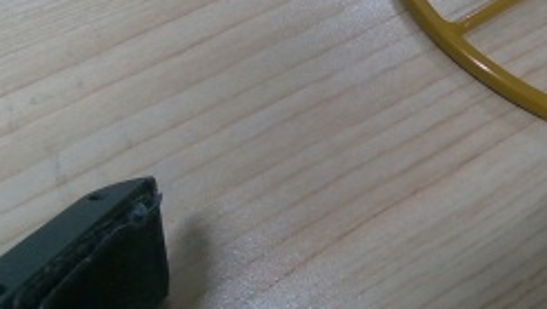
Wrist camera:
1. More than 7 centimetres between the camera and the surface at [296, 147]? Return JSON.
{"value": true}
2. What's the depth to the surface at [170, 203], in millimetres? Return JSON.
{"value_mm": 149}
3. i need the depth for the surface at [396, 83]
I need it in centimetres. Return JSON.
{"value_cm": 15.6}
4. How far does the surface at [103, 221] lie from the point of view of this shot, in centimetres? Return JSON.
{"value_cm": 8.2}
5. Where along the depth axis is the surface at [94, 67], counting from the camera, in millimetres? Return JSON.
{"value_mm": 176}
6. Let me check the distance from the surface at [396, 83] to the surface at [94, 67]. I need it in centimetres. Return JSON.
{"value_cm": 10.3}
